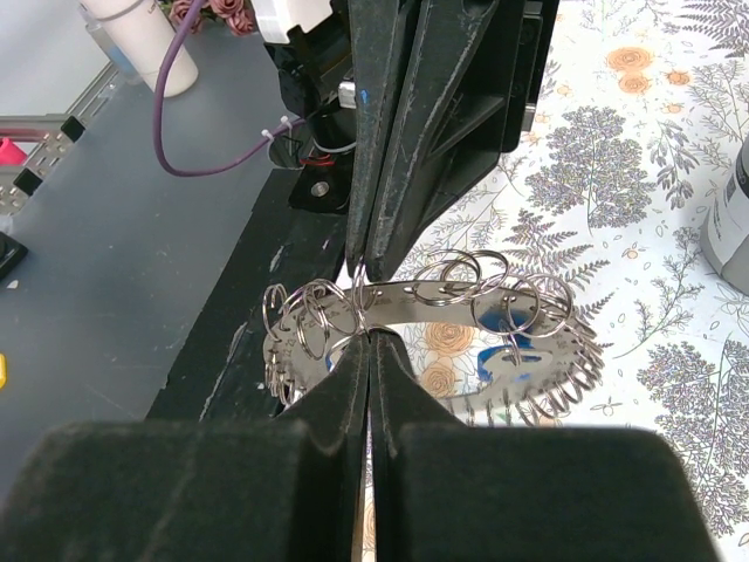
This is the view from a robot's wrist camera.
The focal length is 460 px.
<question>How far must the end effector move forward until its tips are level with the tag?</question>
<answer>148 mm</answer>
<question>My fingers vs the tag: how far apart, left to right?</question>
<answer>right: 238 mm</answer>
